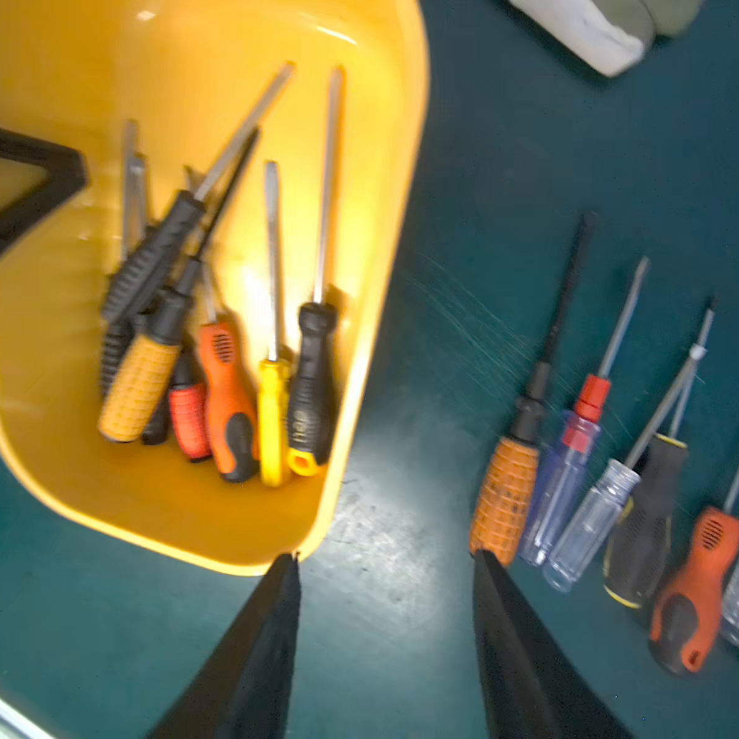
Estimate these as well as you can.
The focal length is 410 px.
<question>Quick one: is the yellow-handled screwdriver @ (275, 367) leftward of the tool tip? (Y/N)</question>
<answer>Y.</answer>
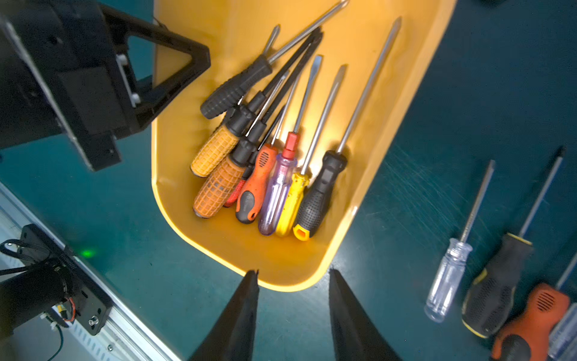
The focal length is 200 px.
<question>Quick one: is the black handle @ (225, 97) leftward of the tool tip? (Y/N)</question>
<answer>Y.</answer>
